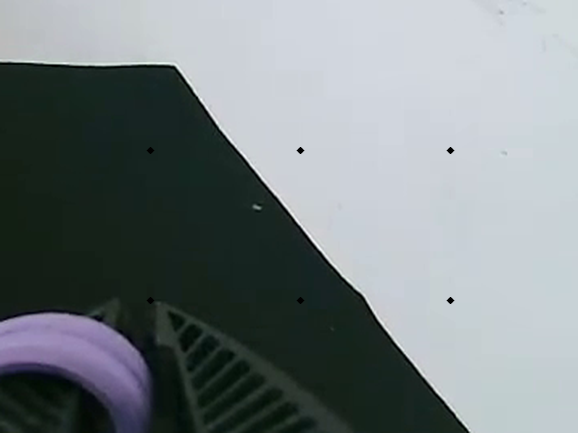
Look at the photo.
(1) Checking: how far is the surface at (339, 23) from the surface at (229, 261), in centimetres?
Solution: 17.3 cm.
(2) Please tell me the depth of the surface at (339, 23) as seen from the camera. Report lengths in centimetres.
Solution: 48.5 cm.
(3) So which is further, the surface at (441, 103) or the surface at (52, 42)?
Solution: The surface at (52, 42).
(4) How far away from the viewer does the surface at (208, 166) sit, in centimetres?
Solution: 51.2 cm.
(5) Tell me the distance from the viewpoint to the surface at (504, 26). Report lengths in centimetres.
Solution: 42.0 cm.
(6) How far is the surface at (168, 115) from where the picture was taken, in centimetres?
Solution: 53.1 cm.
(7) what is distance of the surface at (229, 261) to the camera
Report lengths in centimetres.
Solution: 45.6 cm.
